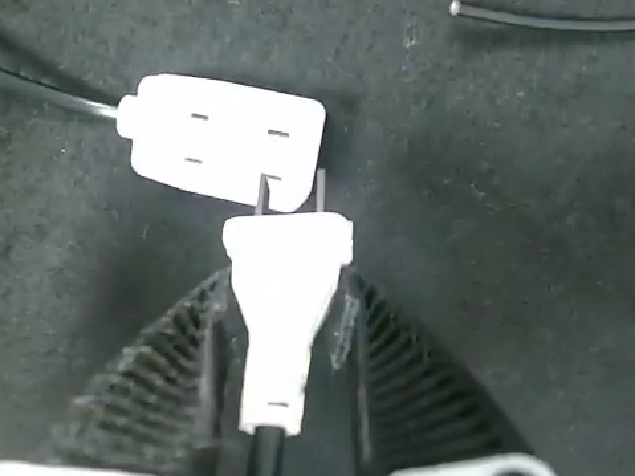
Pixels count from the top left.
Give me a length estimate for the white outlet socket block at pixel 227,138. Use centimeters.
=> 5.7 cm
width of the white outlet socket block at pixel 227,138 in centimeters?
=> 3.1 cm
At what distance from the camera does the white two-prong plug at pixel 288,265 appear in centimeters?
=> 11.7 cm
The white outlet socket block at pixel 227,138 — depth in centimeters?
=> 16.2 cm
